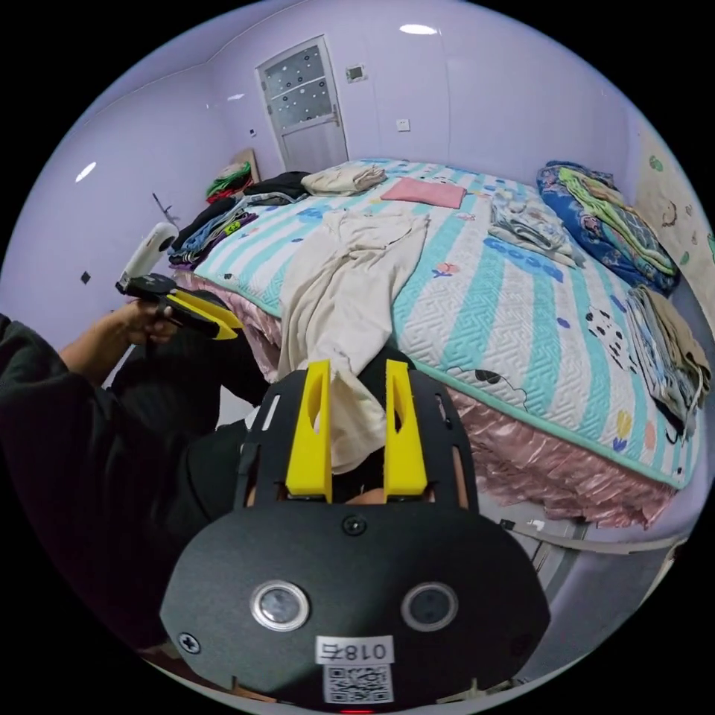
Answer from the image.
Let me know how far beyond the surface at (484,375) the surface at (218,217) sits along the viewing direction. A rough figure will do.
34 cm
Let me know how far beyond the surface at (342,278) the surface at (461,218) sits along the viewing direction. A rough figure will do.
12 cm
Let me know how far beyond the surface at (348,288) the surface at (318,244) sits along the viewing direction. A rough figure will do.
12 cm
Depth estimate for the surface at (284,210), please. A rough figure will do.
78 cm
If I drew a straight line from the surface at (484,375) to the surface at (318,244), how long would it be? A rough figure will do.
53 cm
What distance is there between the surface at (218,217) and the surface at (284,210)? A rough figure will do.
30 cm
